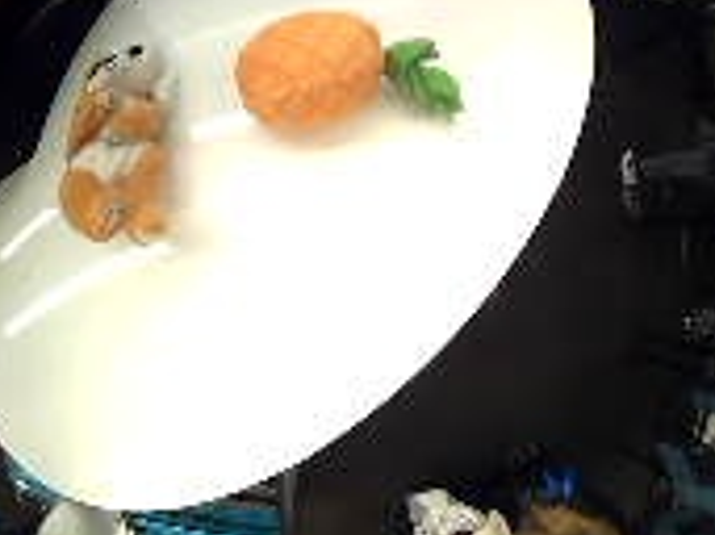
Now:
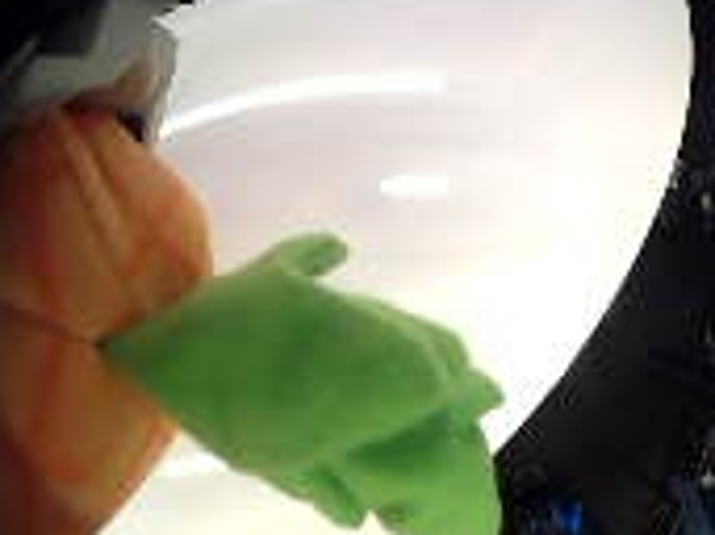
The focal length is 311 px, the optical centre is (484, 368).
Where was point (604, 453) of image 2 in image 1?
[594, 431]
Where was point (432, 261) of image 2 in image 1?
[424, 198]
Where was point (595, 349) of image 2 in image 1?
[576, 330]
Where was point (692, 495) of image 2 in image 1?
[676, 456]
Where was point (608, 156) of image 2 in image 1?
[524, 140]
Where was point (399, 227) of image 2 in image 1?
[407, 181]
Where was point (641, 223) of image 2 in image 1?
[551, 178]
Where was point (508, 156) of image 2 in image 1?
[463, 145]
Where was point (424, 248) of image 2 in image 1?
[420, 191]
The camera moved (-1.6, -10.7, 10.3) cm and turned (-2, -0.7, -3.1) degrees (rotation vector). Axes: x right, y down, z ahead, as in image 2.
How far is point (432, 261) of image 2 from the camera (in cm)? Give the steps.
Match in image 1: (424, 198)
Lens distortion: too large to triangulate
Depth by eye: about 13.5 cm
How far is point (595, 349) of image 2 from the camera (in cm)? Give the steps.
Match in image 1: (576, 330)
Lens distortion: small
With the camera's turn undone = (576, 330) rotated by (2, 0.7, 3.1) degrees = (583, 324)
Shift in y = 324 - 349 = -25 px
Pixels from centre = 324 - 368 = -44 px
Depth = (focal length * move down - pixels from centre * move ahead) / shift = (311 * (-10.7) - (-44) * 10.3) / (-25) = (-3327.7 - (-453.2)) / (-25) = -2874.5 / (-25) = 115.0 cm
